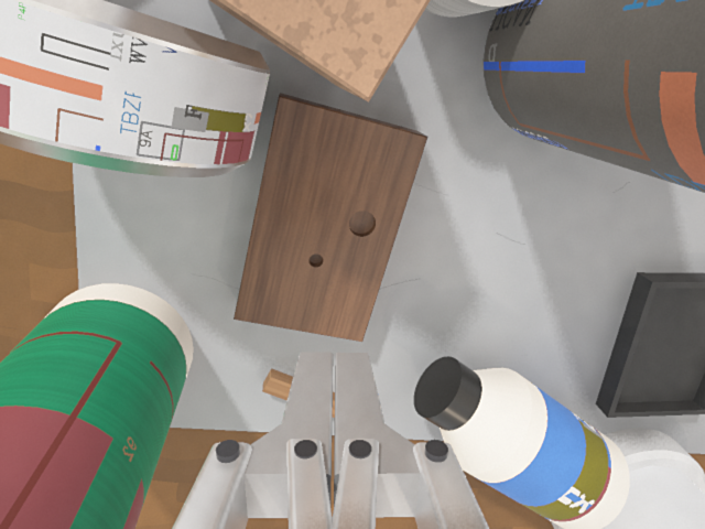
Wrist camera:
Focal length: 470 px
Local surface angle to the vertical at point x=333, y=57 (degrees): 90
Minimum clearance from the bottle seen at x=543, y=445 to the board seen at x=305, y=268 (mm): 38
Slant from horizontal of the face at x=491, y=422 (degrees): 37
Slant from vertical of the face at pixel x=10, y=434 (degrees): 0
